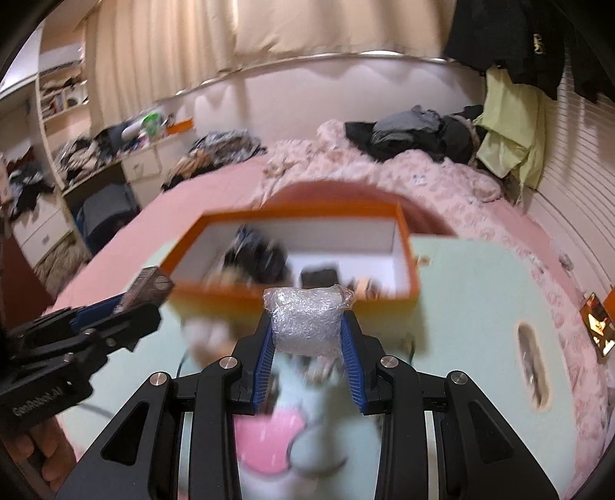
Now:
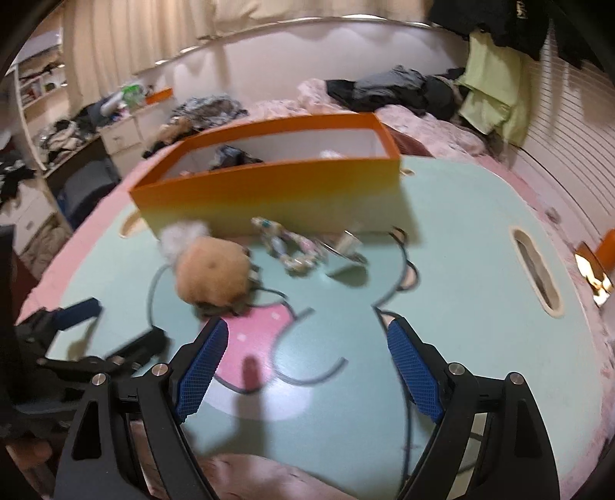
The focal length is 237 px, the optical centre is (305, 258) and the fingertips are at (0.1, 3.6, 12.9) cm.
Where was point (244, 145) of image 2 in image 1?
[263, 228]
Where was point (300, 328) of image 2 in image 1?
[311, 434]
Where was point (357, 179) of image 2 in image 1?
[376, 309]
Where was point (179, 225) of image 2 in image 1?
[203, 321]
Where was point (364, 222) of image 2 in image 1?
[377, 335]
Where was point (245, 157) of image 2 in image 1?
[265, 248]
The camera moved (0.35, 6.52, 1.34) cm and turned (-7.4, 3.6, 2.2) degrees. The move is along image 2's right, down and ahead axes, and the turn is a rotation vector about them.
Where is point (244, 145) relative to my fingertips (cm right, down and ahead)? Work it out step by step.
Match in image 1: (263, 228)
Lens distortion: too large to triangulate
Depth ≈ 25.5 cm
Right of the camera ≈ -7.4 cm
Down from the camera ≈ -13.6 cm
From the fingertips = (right, down, depth) - fingertips = (-7.4, -13.6, 25.5) - (0.1, 3.6, 12.9) = (-7.5, -17.2, 12.6) cm
Between the fingers? no
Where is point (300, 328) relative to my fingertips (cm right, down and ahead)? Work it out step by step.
Match in image 1: (311, 434)
Lens distortion: too large to triangulate
Depth ≈ 13.9 cm
Right of the camera ≈ -0.4 cm
Down from the camera ≈ 4.3 cm
From the fingertips = (right, down, depth) - fingertips = (-0.4, 4.3, 13.9) - (0.1, 3.6, 12.9) = (-0.5, 0.7, 1.0) cm
Between the fingers? maybe
